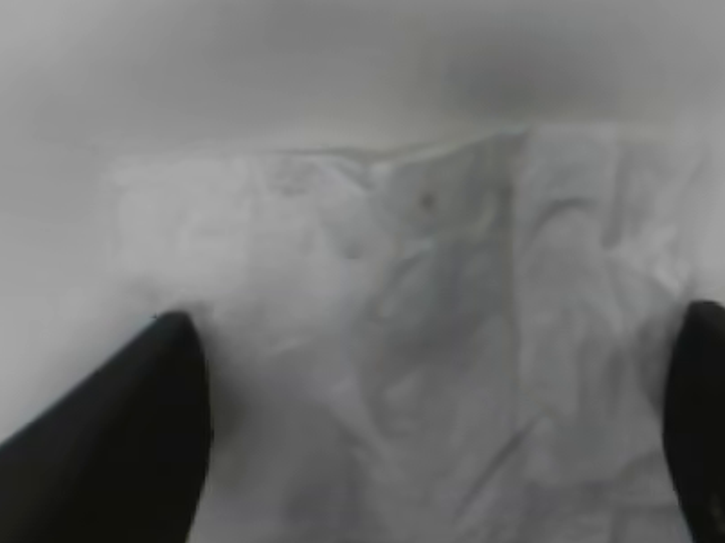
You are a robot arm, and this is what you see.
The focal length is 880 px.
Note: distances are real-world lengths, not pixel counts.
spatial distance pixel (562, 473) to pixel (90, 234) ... 0.076 m
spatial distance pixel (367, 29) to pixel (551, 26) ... 0.024 m
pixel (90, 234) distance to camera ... 0.128 m
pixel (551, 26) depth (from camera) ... 0.111 m
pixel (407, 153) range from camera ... 0.117 m
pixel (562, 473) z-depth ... 0.131 m
